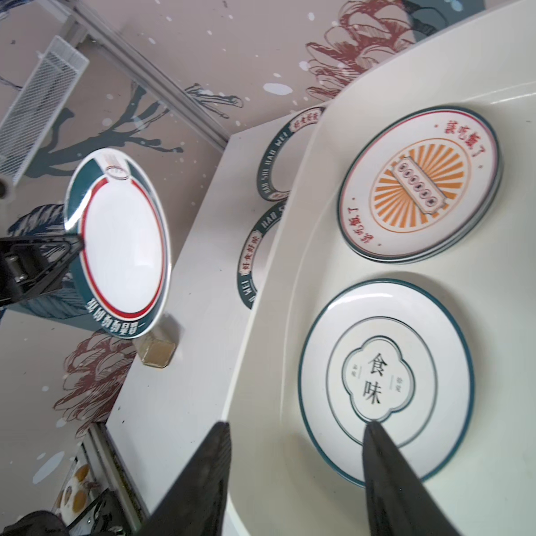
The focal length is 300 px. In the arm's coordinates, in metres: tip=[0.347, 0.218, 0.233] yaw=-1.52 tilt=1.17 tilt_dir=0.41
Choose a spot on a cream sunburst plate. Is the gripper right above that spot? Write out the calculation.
Cream sunburst plate: at (420, 183)
Where the gripper would land: (471, 461)
Offset right in the image ≈ 0.025 m (as if seen from straight overhead; perspective puts the point's pixel left of the landing spot)
Offset up in the image ≈ 0.248 m
Image right, in the arm's axes = (cos(yaw), sin(yaw)) = (cos(-1.52), sin(-1.52)) = (0.051, -0.999)
Image up, in the arm's axes = (-sin(yaw), cos(yaw)) = (0.999, 0.051)
Move = offset right × image right + offset up × image up = 0.025 × (0.051, -0.999) + 0.248 × (0.999, 0.051) = (0.249, -0.012) m
New position = tip + move = (0.347, 0.218) + (0.249, -0.012) = (0.596, 0.206) m
Length of the move = √(0.249² + (-0.012)²) = 0.249 m
Lined up (within 0.02 m)? 0.249 ≥ 0.02, so no
